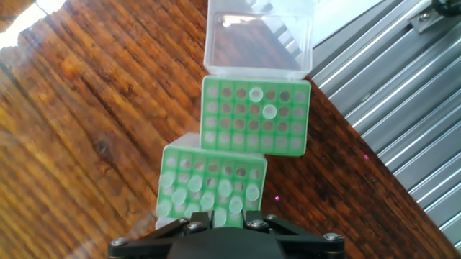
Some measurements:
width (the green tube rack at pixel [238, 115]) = 84 millimetres
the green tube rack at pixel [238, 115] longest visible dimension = 123 millimetres
